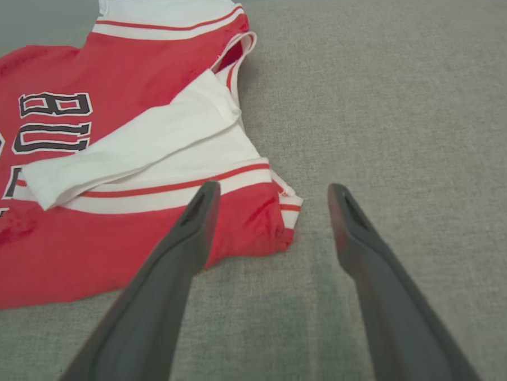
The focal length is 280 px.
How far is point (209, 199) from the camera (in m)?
0.094
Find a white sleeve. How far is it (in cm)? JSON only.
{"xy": [201, 112], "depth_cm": 17.3}
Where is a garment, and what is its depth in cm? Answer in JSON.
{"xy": [101, 122], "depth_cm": 20.3}
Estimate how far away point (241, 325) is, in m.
0.139
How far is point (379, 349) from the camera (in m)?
0.063
